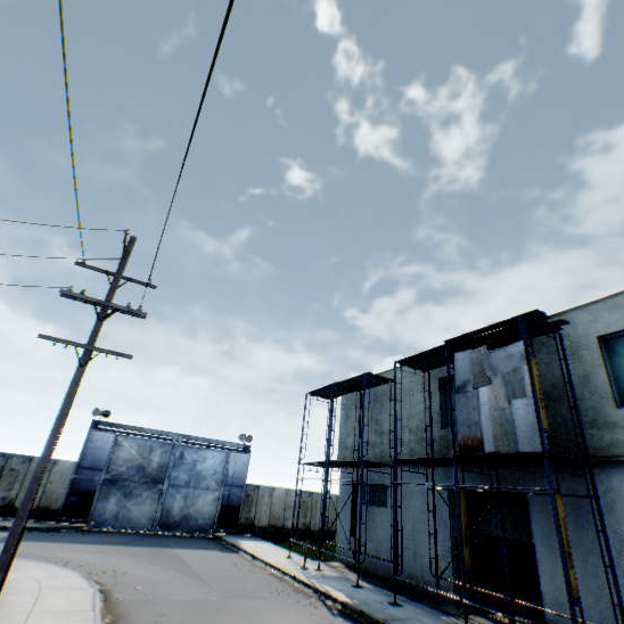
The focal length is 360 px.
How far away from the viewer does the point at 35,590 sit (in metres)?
9.78

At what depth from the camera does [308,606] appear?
12072 millimetres

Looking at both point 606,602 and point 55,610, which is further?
point 606,602

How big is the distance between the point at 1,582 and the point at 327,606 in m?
9.45

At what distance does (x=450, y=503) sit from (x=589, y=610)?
5440mm

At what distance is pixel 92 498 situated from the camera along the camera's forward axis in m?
23.2

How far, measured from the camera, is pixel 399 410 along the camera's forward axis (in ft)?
64.2

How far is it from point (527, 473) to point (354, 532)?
9.59 metres

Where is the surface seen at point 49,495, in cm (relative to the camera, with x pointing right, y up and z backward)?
(-1620, -1138, -2230)

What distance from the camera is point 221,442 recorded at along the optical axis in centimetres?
2858

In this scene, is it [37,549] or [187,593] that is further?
[37,549]

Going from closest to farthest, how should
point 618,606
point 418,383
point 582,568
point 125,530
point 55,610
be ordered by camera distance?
1. point 55,610
2. point 618,606
3. point 582,568
4. point 418,383
5. point 125,530

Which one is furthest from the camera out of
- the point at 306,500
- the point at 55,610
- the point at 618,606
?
the point at 306,500

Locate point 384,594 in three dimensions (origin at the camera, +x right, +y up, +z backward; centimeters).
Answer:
(273, -1077, -1392)

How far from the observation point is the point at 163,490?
25.3 meters

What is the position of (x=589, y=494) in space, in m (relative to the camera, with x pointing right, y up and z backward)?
(7.74, -5.13, -10.31)

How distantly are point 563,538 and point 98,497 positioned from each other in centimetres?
2546

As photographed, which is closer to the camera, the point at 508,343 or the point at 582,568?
the point at 582,568

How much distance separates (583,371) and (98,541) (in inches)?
918

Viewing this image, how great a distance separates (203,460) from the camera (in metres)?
27.2

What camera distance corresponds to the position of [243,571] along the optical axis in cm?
1603

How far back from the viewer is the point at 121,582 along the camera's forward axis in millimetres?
12197

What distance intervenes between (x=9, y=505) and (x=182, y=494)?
9.88 meters
